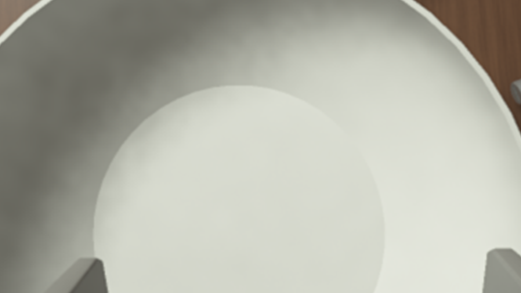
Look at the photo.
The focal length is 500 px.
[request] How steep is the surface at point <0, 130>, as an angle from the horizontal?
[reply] around 56 degrees
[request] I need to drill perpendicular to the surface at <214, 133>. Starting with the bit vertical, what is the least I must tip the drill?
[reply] around 0 degrees
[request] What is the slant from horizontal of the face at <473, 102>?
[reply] around 74 degrees
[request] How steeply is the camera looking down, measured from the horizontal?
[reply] around 84 degrees
